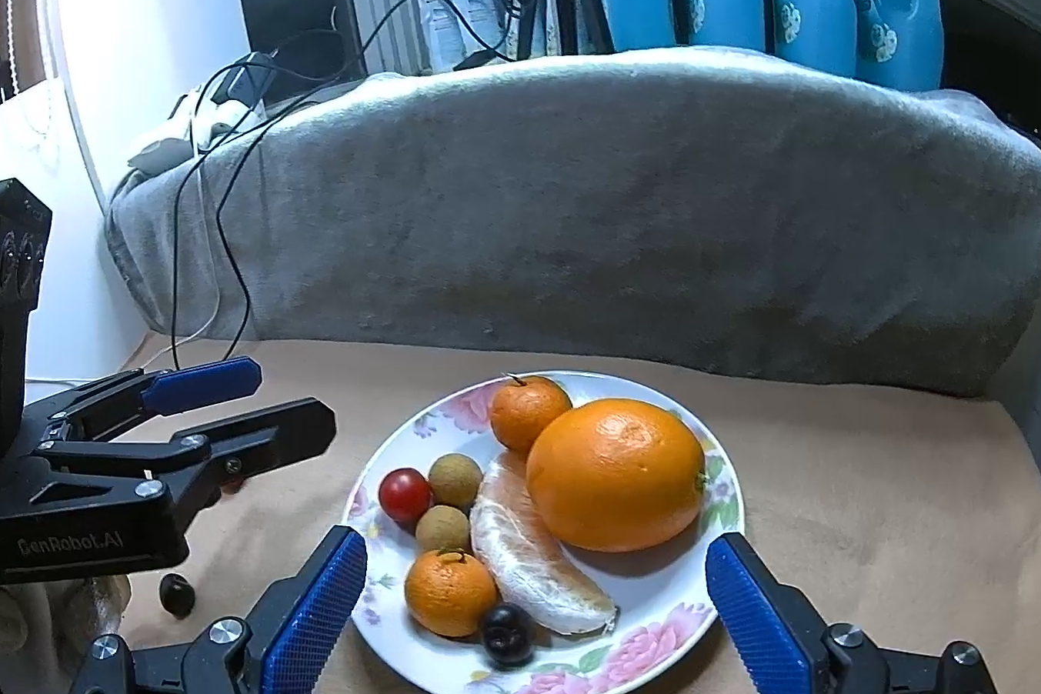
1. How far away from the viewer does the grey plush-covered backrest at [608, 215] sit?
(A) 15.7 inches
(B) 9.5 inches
(B) 9.5 inches
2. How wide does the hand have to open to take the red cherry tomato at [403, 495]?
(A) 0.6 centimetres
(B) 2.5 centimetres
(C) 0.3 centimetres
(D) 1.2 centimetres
(B) 2.5 centimetres
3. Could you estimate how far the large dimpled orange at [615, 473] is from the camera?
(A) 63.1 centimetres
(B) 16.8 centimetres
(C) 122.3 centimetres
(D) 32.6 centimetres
(B) 16.8 centimetres
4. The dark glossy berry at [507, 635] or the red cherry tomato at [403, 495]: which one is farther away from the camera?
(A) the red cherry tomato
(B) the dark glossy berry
(A) the red cherry tomato
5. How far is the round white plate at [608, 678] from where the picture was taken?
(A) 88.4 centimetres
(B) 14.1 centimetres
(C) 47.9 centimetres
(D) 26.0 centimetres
(B) 14.1 centimetres
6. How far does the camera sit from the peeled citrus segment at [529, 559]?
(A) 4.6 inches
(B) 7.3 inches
(B) 7.3 inches
